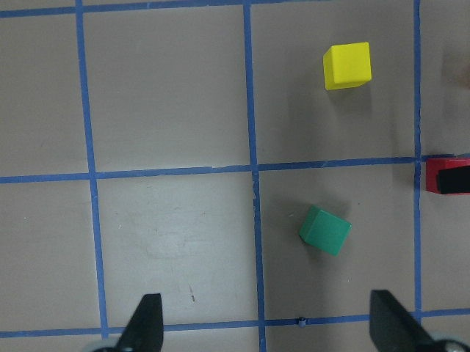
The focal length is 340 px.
Give the distance from the end effector fingertips to the red block. Use cm. 42.7 cm
